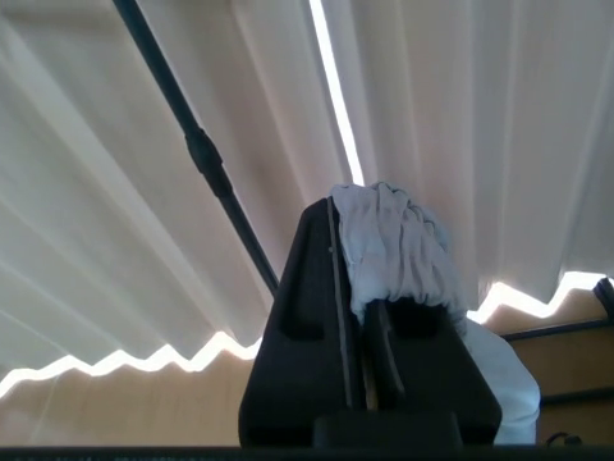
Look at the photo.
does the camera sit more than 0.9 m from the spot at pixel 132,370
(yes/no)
Yes

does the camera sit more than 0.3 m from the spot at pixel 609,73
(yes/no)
Yes

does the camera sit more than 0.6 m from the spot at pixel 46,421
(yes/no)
Yes

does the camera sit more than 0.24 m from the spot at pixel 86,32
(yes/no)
Yes

